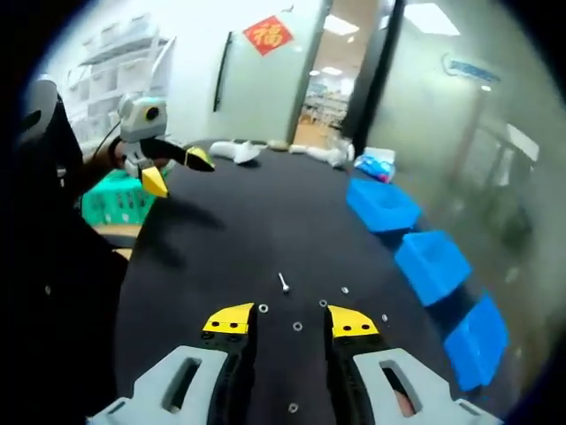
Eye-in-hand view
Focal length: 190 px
**Depth estimate for the screw @ (283, 282), please. Measure in centimetres.**
approx. 21.0 cm

**Say which is nearer to the lens: the spot at pixel (218, 165) or the spot at pixel (174, 196).**
the spot at pixel (174, 196)

**What is the distance between the camera and the spot at pixel (323, 373)? Measure in centimetres.**
approx. 13.5 cm

**Which one is farther, camera-wise: the spot at pixel (225, 150) or the spot at pixel (239, 119)?**
the spot at pixel (239, 119)

**What is the depth value of the spot at pixel (235, 342)? Measure in centimetres.**
approx. 6.5 cm

